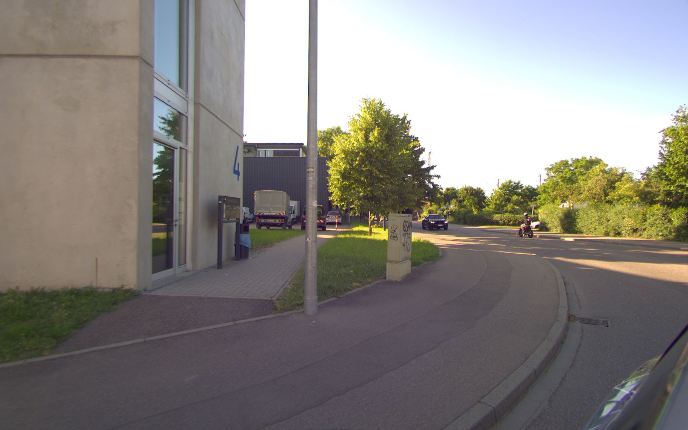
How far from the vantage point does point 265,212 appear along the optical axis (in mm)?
24260

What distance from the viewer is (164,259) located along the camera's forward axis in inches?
364

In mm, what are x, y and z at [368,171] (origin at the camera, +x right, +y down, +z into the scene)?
(1478, -1926, 18107)

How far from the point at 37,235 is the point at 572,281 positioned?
34.3 ft

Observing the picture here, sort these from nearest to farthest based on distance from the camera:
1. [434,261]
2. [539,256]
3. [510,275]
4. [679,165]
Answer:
[510,275]
[434,261]
[539,256]
[679,165]

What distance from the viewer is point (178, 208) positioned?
754 cm

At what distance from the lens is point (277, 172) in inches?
1717

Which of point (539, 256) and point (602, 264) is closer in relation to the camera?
point (602, 264)

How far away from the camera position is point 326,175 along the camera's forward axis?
62.2 feet

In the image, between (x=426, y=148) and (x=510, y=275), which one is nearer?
(x=510, y=275)

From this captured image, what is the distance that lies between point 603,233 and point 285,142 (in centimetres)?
5805

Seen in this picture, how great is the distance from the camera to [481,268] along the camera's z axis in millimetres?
9350

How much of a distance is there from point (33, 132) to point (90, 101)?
97cm

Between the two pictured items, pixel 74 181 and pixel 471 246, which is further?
pixel 471 246

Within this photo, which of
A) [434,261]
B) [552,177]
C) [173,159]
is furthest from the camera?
[552,177]

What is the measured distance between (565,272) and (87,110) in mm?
11187

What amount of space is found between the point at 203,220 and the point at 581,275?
367 inches

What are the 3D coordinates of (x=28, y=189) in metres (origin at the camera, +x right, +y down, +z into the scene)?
(-4.66, -0.32, 5.34)

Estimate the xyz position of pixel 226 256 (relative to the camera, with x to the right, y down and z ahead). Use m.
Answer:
(-3.01, 1.17, 9.46)

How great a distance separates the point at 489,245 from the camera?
52.1ft

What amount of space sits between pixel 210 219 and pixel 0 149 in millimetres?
3780

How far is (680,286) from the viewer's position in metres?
7.50

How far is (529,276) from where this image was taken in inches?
326
